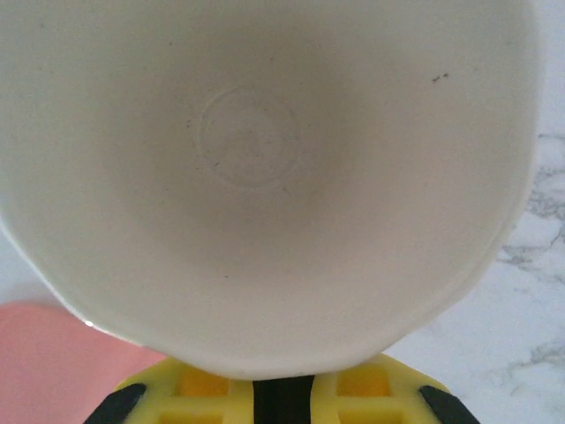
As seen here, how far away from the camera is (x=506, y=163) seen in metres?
0.06

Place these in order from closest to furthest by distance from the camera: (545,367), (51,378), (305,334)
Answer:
(305,334)
(545,367)
(51,378)

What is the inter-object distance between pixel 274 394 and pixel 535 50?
7.8 cm

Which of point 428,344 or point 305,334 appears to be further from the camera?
point 428,344

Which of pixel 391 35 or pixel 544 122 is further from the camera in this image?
pixel 544 122

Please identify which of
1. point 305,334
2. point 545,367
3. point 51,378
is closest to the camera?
point 305,334

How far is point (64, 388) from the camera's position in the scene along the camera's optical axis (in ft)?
0.79

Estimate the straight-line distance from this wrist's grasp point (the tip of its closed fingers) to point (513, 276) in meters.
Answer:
0.19

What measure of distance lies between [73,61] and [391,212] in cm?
7.4

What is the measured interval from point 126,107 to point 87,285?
0.162 ft

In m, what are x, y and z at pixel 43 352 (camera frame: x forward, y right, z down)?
(0.242, -0.168, 0.097)

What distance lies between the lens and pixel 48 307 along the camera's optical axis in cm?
24.0

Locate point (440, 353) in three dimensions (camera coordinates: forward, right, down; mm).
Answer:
(217, 100, 87)

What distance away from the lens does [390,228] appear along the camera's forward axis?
2.93 inches

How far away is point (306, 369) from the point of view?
0.06 metres

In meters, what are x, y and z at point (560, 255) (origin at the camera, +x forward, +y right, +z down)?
(0.213, 0.172, 0.025)

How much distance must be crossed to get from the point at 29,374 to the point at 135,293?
0.26 metres

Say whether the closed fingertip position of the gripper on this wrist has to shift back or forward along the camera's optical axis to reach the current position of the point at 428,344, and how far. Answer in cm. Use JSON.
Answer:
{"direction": "forward", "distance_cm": 12.5}

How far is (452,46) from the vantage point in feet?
0.23

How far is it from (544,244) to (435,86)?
0.20 meters

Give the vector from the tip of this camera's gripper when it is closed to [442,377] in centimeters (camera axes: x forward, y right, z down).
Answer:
(12.3, 10.0, 6.6)

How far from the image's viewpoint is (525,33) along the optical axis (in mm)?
63

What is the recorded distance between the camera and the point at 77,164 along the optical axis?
71mm

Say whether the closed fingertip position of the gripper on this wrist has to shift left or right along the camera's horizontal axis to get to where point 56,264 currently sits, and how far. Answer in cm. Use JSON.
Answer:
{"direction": "left", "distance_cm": 3.7}

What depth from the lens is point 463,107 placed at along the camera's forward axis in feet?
0.23

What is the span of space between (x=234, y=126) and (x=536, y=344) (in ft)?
0.74

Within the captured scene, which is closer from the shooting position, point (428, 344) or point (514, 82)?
point (514, 82)
